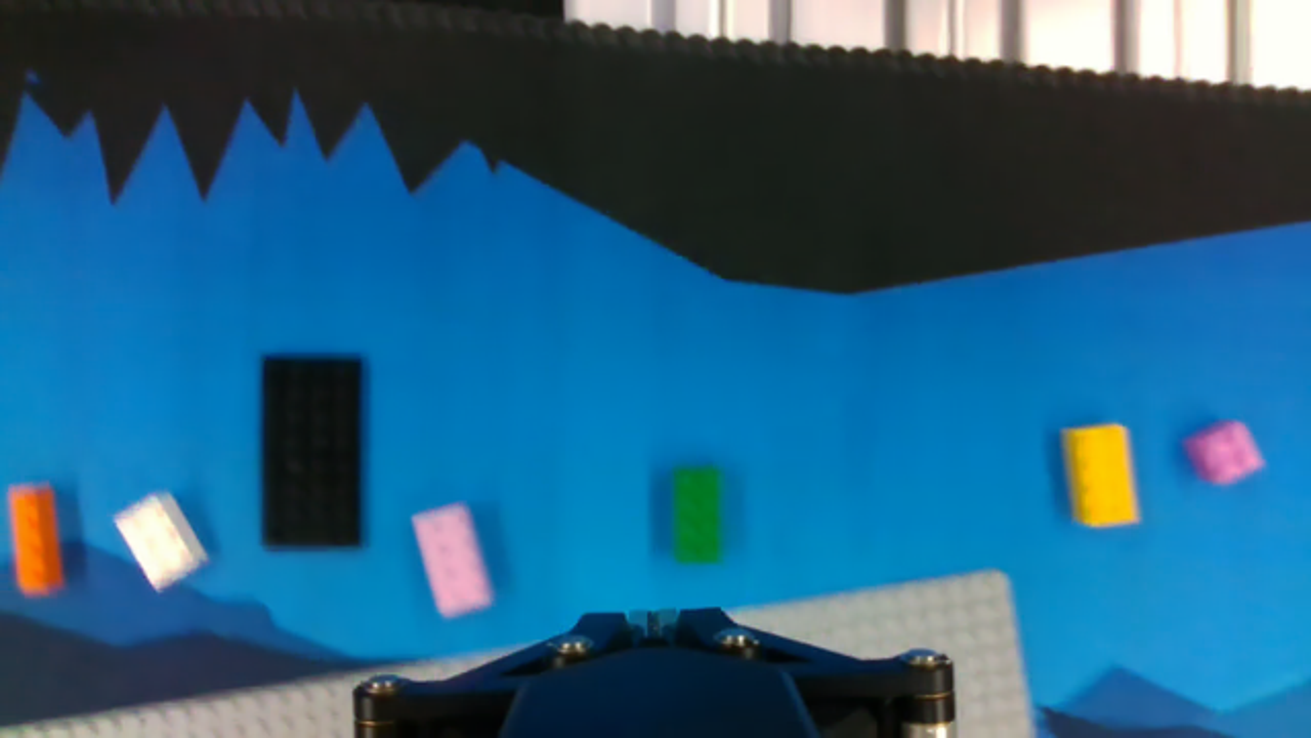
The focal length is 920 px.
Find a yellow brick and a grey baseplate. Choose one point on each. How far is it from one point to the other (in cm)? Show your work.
Yellow brick: at (1098, 460), depth ~ 31.0 cm
Grey baseplate: at (949, 616), depth ~ 31.5 cm
Difference across the image ~ 7.2 cm
Depth difference = 31.5 - 31.0 = 0.5 cm
Distance = sqrt(difference across the image**2 + depth difference**2) = sqrt(7.2**2 + 0.5**2) = 7.2 cm
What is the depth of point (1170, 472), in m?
0.32
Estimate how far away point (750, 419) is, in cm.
31.6
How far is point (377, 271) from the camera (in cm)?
31.4
